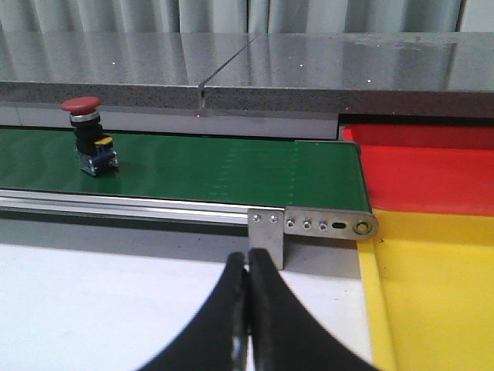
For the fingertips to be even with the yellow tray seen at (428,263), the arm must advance 21.8 centimeters.
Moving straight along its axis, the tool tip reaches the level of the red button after 27.5 centimeters.
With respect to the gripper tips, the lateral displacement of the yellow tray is 17.1 centimeters to the right.
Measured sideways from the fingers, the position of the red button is 16.0 centimeters to the left.
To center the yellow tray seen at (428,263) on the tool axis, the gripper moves 17.1 centimeters to the right and 13.5 centimeters down.
